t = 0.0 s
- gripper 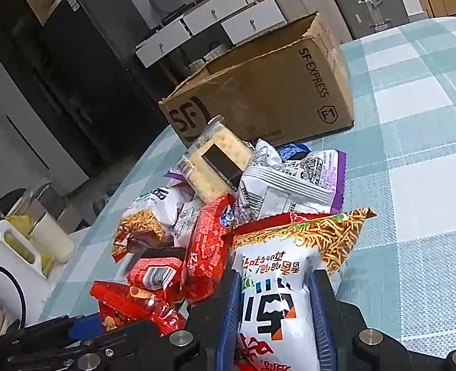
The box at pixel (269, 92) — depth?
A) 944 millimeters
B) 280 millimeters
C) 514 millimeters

B) 280 millimeters

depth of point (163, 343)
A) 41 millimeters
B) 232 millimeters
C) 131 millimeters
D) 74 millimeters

D) 74 millimeters

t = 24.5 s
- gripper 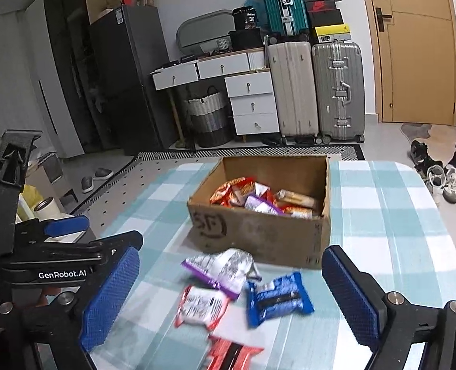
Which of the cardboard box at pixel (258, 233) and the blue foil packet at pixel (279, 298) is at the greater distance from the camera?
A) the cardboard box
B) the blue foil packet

A) the cardboard box

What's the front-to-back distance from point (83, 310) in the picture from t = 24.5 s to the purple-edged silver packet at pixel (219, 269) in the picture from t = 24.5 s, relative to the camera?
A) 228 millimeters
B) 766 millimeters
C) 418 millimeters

A) 228 millimeters

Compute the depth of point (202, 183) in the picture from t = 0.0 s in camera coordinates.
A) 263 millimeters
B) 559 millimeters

A) 263 millimeters

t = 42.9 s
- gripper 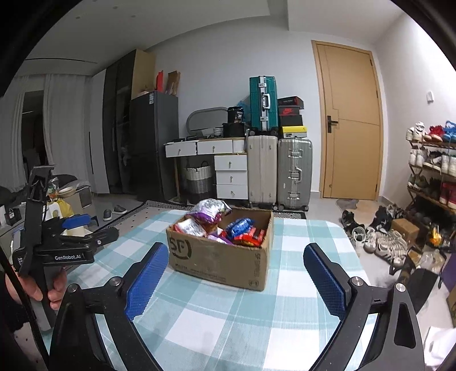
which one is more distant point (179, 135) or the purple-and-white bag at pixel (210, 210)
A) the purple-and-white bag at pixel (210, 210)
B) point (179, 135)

B) point (179, 135)

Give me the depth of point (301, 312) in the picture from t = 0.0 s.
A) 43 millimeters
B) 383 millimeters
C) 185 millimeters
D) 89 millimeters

D) 89 millimeters

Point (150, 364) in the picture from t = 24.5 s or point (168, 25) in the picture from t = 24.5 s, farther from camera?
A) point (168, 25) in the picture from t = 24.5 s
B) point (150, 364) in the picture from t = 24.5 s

A) point (168, 25) in the picture from t = 24.5 s

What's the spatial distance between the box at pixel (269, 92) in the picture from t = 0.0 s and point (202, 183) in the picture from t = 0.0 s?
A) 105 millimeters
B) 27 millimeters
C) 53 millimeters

A) 105 millimeters

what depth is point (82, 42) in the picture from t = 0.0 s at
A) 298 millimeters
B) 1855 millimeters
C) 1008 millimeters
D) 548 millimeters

B) 1855 millimeters

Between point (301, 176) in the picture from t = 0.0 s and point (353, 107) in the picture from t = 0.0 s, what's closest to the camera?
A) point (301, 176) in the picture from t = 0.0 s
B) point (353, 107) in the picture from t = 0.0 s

A) point (301, 176) in the picture from t = 0.0 s

